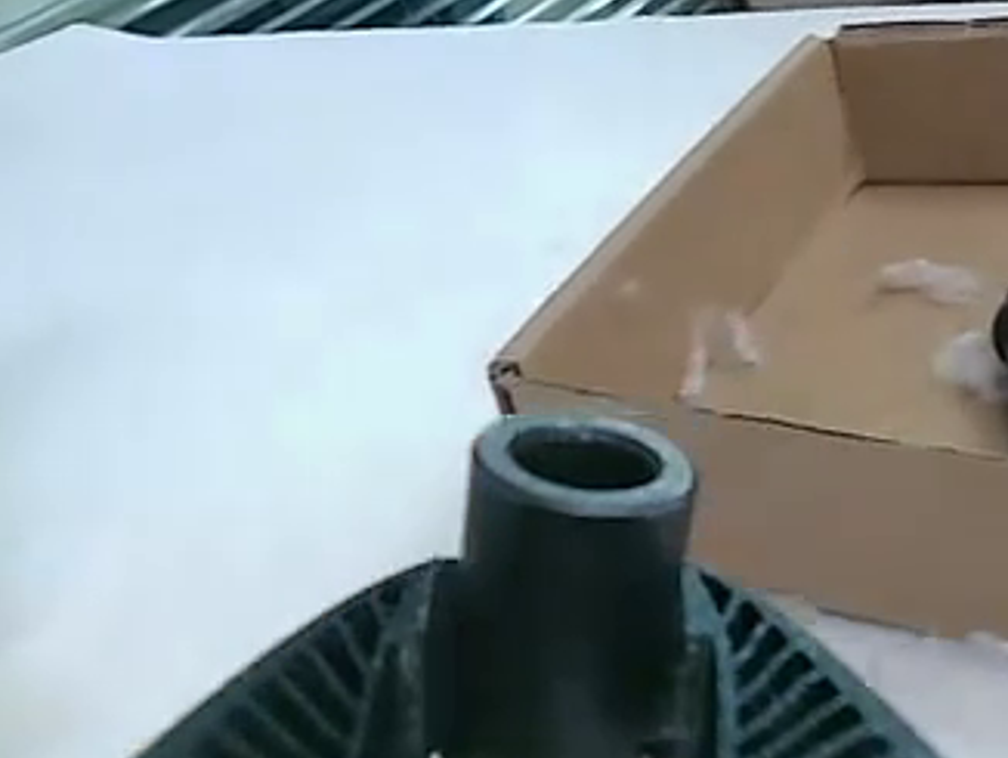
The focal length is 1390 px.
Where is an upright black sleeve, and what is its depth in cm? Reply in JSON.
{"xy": [570, 530], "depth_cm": 11.3}
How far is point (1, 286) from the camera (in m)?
0.453
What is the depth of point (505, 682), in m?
0.120
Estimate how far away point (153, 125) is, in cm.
56.5
